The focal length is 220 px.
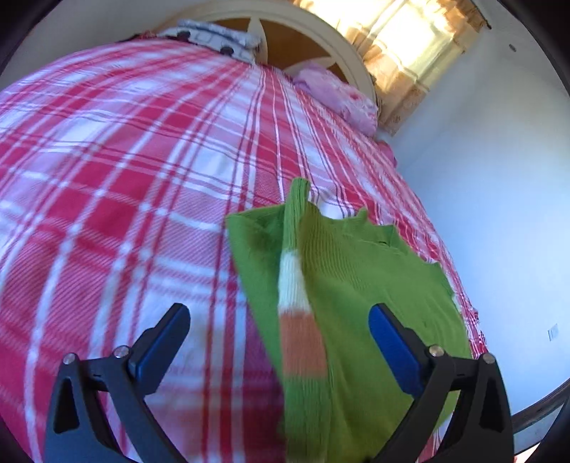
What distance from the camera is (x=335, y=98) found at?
0.979 meters

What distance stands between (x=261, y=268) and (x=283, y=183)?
0.142 meters

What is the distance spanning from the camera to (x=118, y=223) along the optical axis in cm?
11.7

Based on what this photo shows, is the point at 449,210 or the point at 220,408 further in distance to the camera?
the point at 449,210

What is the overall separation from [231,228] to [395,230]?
11.47 inches

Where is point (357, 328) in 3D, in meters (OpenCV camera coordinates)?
(0.059, 0.064, 0.146)

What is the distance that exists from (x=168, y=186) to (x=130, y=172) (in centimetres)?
3.8

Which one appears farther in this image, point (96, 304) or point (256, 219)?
point (256, 219)

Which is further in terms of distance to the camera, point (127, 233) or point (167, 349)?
point (127, 233)

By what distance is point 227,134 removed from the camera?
0.818 ft

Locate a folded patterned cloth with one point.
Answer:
(213, 36)

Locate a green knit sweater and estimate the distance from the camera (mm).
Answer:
(360, 285), 188 mm

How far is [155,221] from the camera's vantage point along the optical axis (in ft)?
0.443

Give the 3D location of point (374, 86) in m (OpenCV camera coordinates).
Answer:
(0.730, -1.188, 1.221)

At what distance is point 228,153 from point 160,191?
0.103m

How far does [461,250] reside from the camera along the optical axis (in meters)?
1.202

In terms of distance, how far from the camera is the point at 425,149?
65.13 inches

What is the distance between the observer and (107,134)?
14.8cm

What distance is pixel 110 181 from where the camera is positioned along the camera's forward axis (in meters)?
0.128
